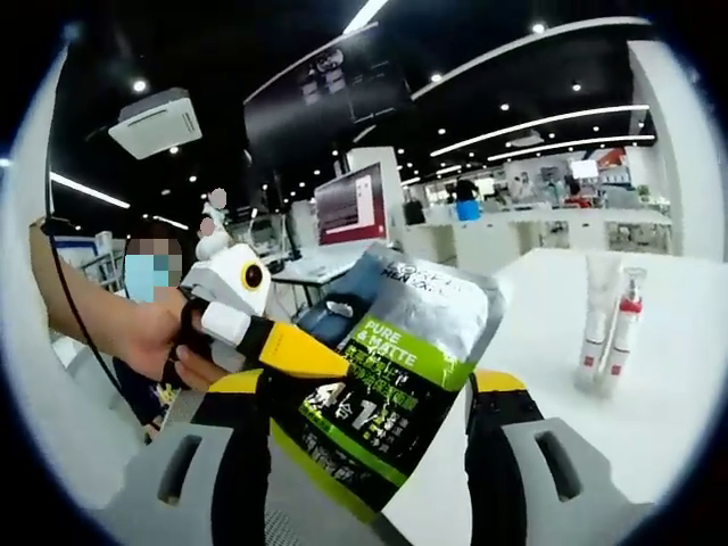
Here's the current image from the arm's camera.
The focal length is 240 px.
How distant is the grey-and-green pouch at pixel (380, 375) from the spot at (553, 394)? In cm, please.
Looks like 30.7 cm.
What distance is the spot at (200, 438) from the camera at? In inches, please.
Its depth is about 1.9 in.
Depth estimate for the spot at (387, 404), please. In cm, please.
Approximately 10.7 cm.
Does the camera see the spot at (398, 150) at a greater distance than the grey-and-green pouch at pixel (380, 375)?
Yes
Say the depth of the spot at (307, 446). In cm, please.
Close to 10.0 cm.
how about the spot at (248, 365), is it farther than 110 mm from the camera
Yes
